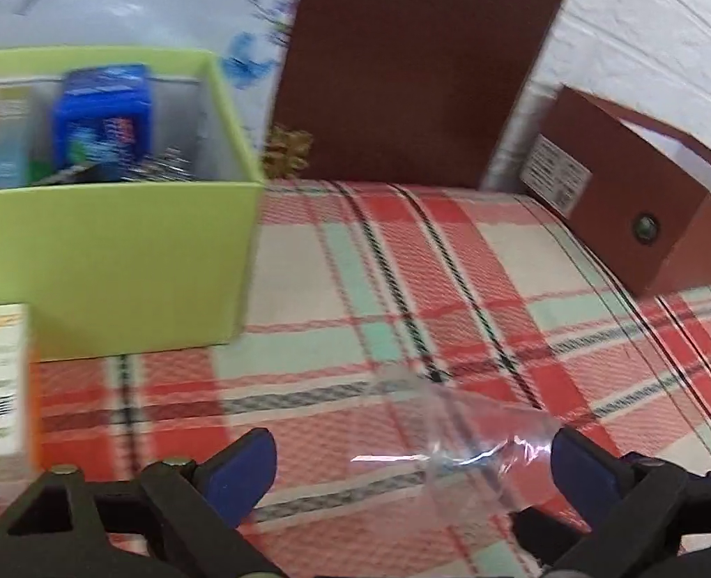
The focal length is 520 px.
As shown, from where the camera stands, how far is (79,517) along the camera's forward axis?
73 millimetres

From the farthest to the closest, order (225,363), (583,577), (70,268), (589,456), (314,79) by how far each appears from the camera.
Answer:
(314,79) > (225,363) > (70,268) > (589,456) > (583,577)

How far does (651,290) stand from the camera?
0.378 metres

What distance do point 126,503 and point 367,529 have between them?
13.0cm

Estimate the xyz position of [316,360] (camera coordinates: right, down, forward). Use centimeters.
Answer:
(-2.0, 3.5, 25.2)

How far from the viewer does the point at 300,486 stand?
20.0cm

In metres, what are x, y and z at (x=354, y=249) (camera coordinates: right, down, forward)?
(-0.001, -0.025, 0.321)

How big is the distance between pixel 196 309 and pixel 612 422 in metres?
0.240

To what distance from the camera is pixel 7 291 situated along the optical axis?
0.167 meters

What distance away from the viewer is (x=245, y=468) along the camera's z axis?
11.5 centimetres

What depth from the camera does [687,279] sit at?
15.91 inches

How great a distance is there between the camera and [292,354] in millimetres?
250

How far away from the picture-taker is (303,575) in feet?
0.561

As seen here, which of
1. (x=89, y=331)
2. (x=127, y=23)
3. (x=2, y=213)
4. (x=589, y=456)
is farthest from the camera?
(x=127, y=23)

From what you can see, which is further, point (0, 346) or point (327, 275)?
point (327, 275)

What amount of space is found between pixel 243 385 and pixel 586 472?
16.0 cm

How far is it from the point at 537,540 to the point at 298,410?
0.386 ft

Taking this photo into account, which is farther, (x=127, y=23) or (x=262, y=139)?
(x=262, y=139)

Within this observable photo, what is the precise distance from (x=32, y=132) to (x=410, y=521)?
0.956ft

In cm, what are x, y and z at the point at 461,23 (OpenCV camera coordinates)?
(7.3, -19.6, 34.0)

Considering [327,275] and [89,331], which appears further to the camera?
[327,275]

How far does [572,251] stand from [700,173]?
309mm

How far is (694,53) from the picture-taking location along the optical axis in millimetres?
469
